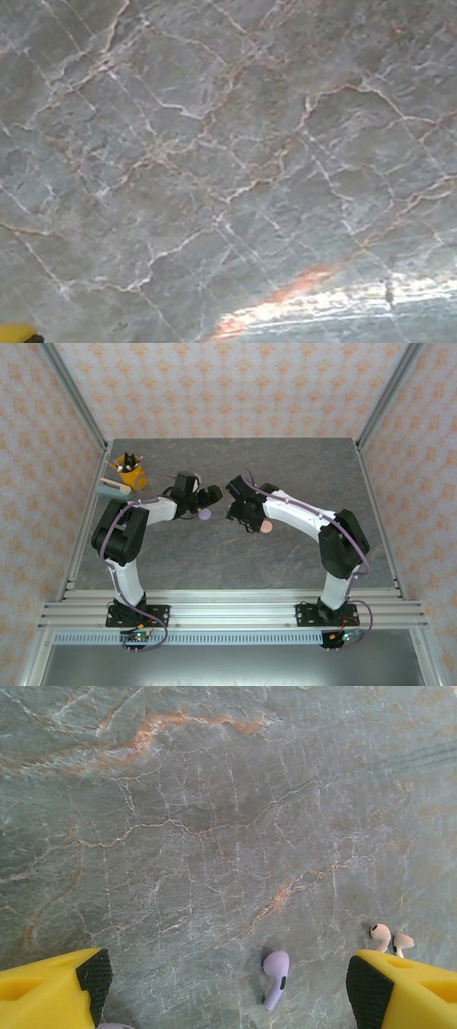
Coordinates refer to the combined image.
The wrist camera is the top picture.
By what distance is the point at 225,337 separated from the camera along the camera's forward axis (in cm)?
19.2

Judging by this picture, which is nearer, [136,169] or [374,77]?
[374,77]

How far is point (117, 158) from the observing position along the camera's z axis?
0.182 m

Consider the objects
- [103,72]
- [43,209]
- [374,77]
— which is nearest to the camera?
[374,77]

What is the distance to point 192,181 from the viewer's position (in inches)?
6.98

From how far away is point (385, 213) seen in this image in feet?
0.535

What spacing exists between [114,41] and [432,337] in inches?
4.77

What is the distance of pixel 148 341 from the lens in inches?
7.92

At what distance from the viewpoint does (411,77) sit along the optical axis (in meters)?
0.149

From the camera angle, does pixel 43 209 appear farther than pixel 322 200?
Yes

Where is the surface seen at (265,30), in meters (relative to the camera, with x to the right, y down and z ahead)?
(0.010, -0.037, 0.156)

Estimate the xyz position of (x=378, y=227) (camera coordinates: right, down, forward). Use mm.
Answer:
(41, 15, 165)

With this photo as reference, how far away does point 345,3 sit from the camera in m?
0.148

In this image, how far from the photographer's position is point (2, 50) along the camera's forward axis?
18.2cm

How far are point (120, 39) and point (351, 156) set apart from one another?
0.234 feet

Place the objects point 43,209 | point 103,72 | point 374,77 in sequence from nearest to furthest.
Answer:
point 374,77 < point 103,72 < point 43,209

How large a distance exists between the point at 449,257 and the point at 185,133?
0.080 meters

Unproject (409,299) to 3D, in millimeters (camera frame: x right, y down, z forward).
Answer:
(50, 35, 169)

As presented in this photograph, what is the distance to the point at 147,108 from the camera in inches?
6.84

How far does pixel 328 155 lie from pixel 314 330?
0.054 m

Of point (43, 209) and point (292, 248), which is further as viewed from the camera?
point (43, 209)

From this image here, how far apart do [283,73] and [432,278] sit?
68mm

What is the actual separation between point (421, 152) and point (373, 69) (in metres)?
0.025
